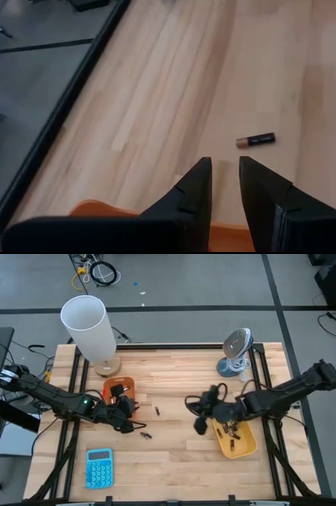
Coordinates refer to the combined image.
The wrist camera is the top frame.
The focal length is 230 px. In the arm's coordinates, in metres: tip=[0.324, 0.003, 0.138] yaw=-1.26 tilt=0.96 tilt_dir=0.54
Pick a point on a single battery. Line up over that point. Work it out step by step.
Single battery: pixel (256, 141)
Going straight down, the gripper lands at: (256, 220)
Gap right in the picture ≈ 0.011 m
Gap up in the picture ≈ 0.080 m
Picture right, in the arm's axes = (cos(yaw), sin(yaw)) = (cos(-1.26), sin(-1.26)) = (0.306, -0.952)
Picture up, in the arm's axes = (-sin(yaw), cos(yaw)) = (0.952, 0.306)
Move = gap right × picture right + gap up × picture up = 0.011 × (0.306, -0.952) + 0.080 × (0.952, 0.306) = (0.080, 0.014) m
Target = tip + move = (0.324, 0.003) + (0.080, 0.014) = (0.404, 0.017) m
Length of the move = √(0.080² + 0.014²) = 0.081 m
Lined up before the move (within 0.02 m)? 0.081 ≥ 0.02, so no
